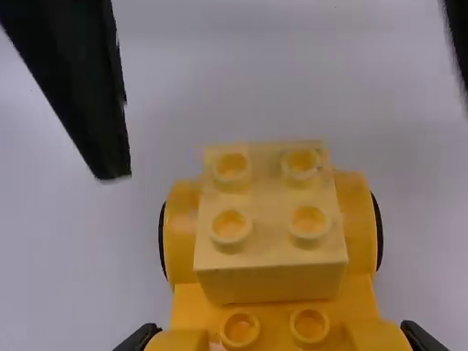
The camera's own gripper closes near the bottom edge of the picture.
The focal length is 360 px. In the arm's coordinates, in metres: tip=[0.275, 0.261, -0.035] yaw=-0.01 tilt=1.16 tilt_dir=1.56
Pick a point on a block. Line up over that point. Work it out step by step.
Block: at (270, 244)
Where the gripper would land: (281, 344)
Error right in the picture ≈ -0.003 m
Error up in the picture ≈ 0.011 m
Picture right, in the arm's axes = (cos(yaw), sin(yaw)) = (cos(-0.01), sin(-0.01)) = (1.000, -0.010)
Picture up, in the arm's axes = (-sin(yaw), cos(yaw)) = (0.010, 1.000)
Move = error right × picture right + error up × picture up = -0.003 × (1.000, -0.010) + 0.011 × (0.010, 1.000) = (-0.003, 0.011) m
Goal = tip + move = (0.275, 0.261) + (-0.003, 0.011) = (0.272, 0.272) m
Length of the move = √((-0.003)² + 0.011²) = 0.011 m
Lined up before moving (within 0.02 m)? 0.011 < 0.02, so yes
